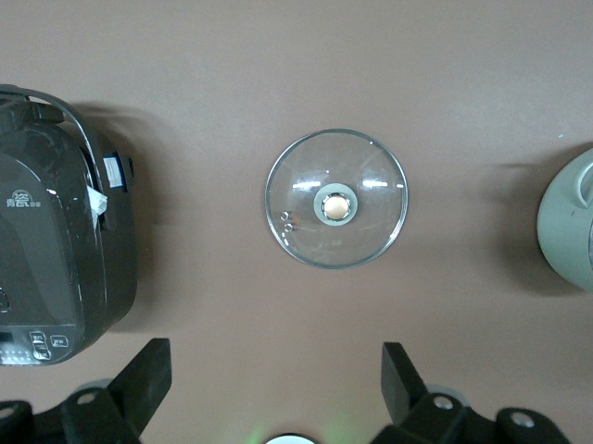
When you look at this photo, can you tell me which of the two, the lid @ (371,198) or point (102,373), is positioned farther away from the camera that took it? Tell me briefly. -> Seen from the camera, of the lid @ (371,198) and point (102,373) the further one is point (102,373).
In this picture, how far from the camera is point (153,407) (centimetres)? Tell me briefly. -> The camera sees point (153,407) at a depth of 13.5 centimetres.
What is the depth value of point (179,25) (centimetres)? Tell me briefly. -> Seen from the camera, point (179,25) lies at a depth of 57.1 centimetres.
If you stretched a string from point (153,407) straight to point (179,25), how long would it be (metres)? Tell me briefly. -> Point (153,407) and point (179,25) sit about 0.602 metres from each other.
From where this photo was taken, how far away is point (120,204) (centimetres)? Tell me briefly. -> Relative to the camera, point (120,204) sits at a depth of 54.2 centimetres.
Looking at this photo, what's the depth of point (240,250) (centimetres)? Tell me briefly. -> The z-distance from the camera to point (240,250) is 64.1 centimetres.
